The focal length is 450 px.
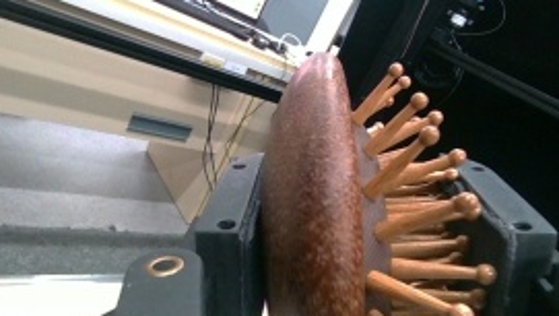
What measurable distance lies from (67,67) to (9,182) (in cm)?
50.8

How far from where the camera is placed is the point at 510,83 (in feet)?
3.83

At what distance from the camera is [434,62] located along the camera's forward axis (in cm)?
141.2

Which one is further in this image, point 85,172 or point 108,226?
point 85,172

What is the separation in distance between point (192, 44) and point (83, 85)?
33.4 cm

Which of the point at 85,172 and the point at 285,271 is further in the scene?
the point at 85,172

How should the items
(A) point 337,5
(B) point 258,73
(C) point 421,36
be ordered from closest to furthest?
(C) point 421,36 < (B) point 258,73 < (A) point 337,5

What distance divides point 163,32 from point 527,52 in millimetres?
1020

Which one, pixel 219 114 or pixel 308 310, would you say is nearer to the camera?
pixel 308 310

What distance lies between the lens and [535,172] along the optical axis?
1.14m

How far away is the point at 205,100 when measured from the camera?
152.6 centimetres

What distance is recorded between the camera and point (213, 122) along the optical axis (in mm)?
1588

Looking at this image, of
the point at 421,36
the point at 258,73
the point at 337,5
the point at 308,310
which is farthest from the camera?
the point at 337,5

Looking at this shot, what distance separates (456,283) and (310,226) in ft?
0.12

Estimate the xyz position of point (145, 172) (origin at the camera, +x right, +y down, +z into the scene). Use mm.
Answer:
(-574, 63, 1971)

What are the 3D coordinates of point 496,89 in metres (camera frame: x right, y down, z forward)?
(0.631, -0.199, 1.266)

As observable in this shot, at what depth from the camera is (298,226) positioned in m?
0.07

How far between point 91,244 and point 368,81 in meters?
1.02

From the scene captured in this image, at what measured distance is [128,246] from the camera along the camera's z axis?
1525 millimetres

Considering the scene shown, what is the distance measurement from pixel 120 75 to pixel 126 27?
16.6 cm

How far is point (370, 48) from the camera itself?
4.488 ft

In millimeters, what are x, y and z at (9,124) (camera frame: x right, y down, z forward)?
(-1049, -128, 1810)

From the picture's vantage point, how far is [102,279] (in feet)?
1.63
